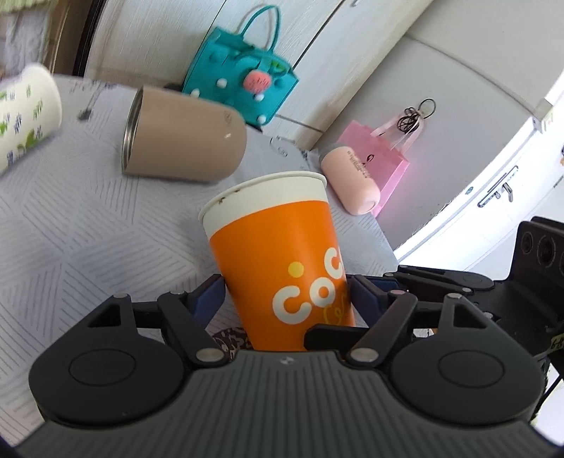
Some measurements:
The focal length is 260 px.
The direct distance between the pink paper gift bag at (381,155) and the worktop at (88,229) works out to 0.87 meters.
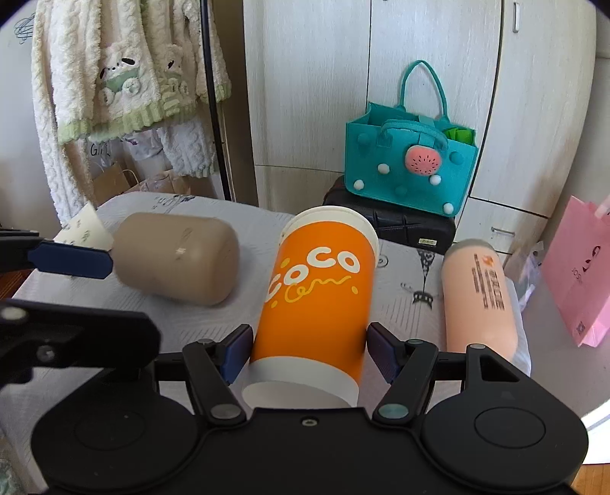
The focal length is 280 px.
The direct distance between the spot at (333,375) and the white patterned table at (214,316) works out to 0.15 meters.
